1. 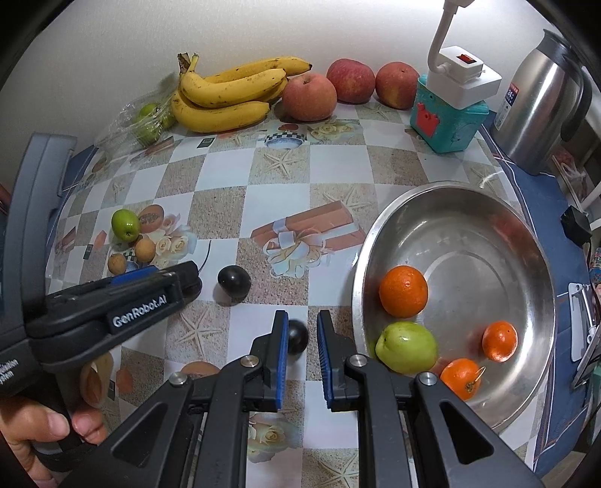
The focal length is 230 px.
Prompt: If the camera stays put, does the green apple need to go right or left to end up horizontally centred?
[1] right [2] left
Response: 1

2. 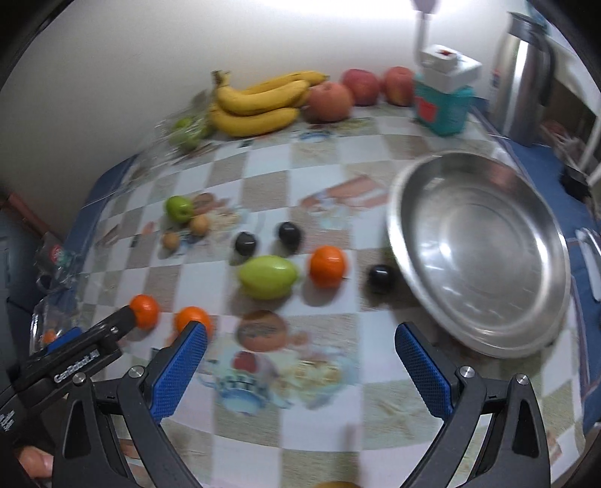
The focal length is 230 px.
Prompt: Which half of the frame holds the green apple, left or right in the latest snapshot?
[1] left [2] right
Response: 1

